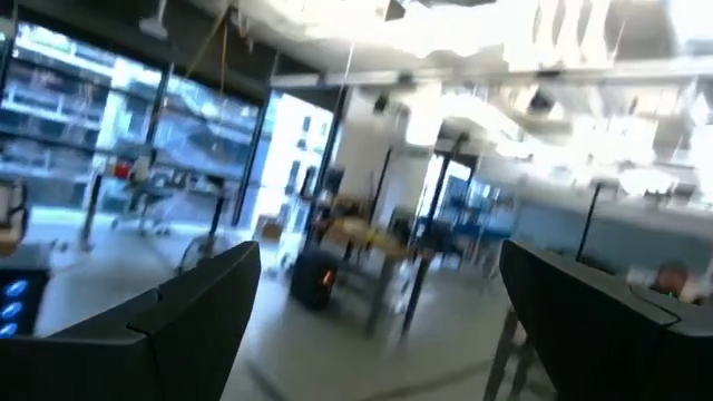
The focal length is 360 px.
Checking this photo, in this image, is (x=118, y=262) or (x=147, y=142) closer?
(x=118, y=262)

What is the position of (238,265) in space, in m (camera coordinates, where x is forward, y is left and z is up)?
(0.090, 0.029, -0.017)

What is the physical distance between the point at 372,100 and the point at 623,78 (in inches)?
125.95

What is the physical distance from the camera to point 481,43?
256.3 cm

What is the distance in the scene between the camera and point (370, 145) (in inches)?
205.31

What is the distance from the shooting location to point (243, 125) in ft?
17.06

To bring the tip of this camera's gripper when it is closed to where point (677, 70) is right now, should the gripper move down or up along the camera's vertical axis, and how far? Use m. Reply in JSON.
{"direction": "up", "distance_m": 0.877}

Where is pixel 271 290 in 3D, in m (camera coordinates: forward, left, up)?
(3.840, 0.888, -0.976)

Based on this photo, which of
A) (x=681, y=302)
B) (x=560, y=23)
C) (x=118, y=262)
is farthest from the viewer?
(x=118, y=262)

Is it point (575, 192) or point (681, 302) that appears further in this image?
point (575, 192)

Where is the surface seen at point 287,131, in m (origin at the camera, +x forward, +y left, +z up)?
(5.423, 1.000, 0.997)

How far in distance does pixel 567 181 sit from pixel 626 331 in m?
4.99

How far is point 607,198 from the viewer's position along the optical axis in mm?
3993

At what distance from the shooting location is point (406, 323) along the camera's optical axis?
12.205 ft

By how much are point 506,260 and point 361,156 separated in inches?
203.88

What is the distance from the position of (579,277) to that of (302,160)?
5.53 metres

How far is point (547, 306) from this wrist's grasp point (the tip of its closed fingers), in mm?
43

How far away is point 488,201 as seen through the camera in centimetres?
471.7

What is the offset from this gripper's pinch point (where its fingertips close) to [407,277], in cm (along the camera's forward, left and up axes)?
(388.7, -56.9, -86.0)

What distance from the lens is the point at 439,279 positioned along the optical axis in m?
5.39

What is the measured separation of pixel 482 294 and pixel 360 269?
2450 millimetres

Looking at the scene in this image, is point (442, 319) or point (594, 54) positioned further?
point (442, 319)

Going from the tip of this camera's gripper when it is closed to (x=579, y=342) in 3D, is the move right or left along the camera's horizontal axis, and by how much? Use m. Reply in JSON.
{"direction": "right", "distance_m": 0.037}

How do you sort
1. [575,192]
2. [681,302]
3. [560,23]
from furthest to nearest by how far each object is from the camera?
[575,192] → [560,23] → [681,302]

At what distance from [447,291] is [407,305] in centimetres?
137.7

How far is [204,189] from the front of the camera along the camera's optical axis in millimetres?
4695

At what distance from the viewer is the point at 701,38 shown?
2.25 m
